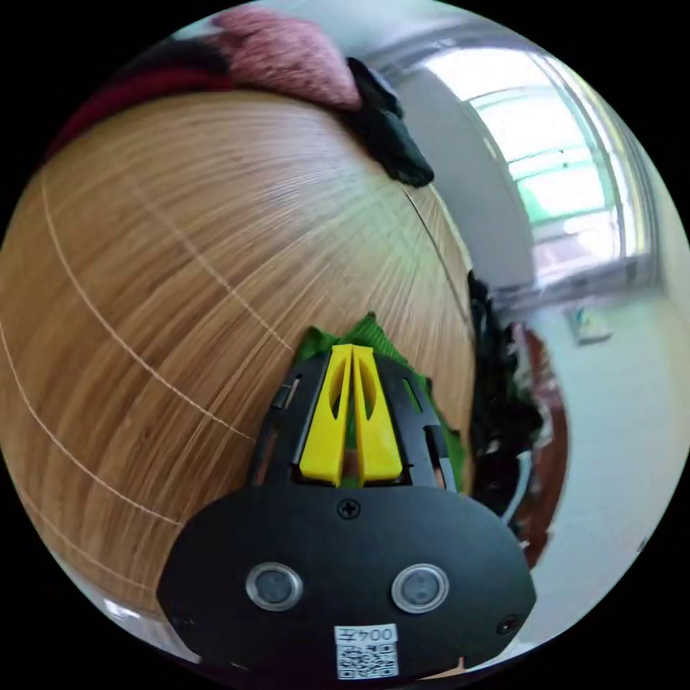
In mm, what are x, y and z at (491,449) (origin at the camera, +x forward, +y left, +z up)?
(906, -813, -552)

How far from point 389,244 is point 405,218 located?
0.22 metres

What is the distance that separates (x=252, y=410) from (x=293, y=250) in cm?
18.6

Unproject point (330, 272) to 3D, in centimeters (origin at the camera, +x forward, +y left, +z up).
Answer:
(26.7, 2.6, 11.2)

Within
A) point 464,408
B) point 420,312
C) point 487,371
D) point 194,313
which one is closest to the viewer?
point 194,313

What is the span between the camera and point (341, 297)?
0.27 m

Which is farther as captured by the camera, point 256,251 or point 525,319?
point 525,319

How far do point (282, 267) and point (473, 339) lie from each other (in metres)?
1.09

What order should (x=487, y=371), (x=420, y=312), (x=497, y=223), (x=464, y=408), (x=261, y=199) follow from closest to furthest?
(x=261, y=199)
(x=420, y=312)
(x=464, y=408)
(x=487, y=371)
(x=497, y=223)

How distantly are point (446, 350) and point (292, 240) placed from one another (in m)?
0.54

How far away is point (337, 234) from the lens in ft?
0.95

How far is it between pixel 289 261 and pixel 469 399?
89.7 centimetres

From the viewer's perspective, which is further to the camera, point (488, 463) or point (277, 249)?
point (488, 463)

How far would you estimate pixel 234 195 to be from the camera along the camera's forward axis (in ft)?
0.55

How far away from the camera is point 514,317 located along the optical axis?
2.63 metres

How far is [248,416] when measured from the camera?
16.2 cm

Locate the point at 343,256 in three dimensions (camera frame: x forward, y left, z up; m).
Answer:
(0.293, 0.009, 0.149)

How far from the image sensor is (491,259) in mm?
2410

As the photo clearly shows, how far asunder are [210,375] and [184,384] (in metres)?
0.02

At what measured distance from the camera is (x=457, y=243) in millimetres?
1299

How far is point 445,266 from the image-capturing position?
0.77 metres

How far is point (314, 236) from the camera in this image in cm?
25.2

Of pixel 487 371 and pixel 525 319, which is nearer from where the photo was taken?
pixel 487 371
